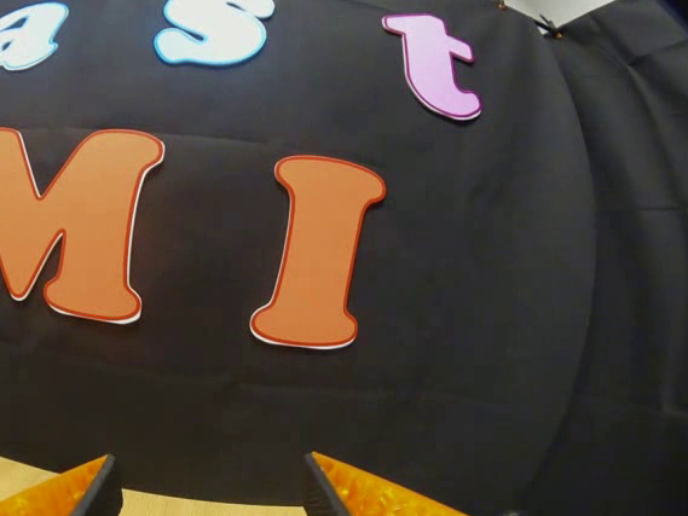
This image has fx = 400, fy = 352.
Compute the depth of the point at (47,152) in camera coordinates.
0.433 metres.
The point at (284,266) or the point at (421,439): which one is farther away from the camera?
The point at (421,439).
Would you say the point at (481,94) is behind the point at (262,32), depth-wise, from the camera's view?
Yes.
